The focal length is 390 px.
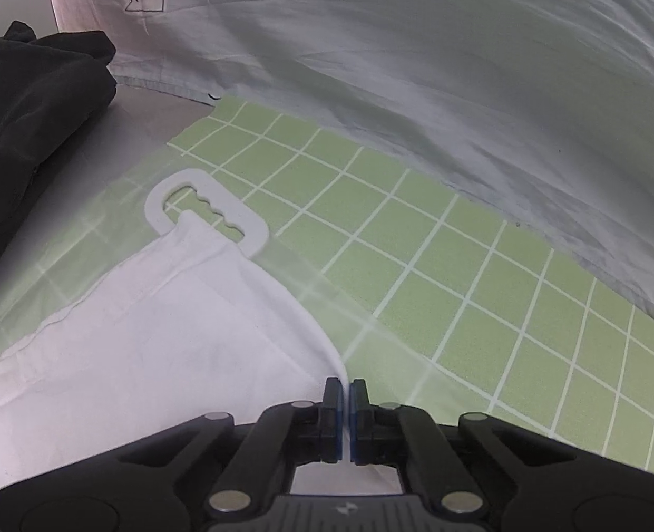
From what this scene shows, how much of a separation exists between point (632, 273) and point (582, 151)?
0.305 feet

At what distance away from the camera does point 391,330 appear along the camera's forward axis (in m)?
0.20

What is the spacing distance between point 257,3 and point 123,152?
0.16 metres

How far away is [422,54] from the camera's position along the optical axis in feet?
0.73

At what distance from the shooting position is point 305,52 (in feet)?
0.88

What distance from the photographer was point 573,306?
21.2cm

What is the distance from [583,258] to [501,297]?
3.11 inches

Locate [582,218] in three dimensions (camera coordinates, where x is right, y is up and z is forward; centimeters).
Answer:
(16.9, 3.5, 22.2)

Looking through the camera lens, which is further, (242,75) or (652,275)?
(242,75)

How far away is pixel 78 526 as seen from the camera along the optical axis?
0.145 ft

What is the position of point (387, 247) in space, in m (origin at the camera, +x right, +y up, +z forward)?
(0.035, 0.011, 0.231)

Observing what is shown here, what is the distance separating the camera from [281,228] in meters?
0.24

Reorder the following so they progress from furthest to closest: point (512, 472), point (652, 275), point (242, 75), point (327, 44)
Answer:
point (242, 75)
point (327, 44)
point (652, 275)
point (512, 472)

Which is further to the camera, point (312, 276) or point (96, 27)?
point (96, 27)

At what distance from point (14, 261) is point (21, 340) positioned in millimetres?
71

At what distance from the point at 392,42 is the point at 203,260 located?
0.18m

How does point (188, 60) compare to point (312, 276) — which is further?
point (188, 60)

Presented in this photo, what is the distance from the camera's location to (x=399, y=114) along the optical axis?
0.26 metres

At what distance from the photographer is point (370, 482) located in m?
0.15

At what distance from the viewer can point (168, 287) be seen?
0.20 metres

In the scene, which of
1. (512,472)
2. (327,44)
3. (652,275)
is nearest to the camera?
(512,472)

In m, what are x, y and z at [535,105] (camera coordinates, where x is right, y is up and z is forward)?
(0.123, 0.099, 0.199)

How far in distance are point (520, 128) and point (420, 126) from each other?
70 mm
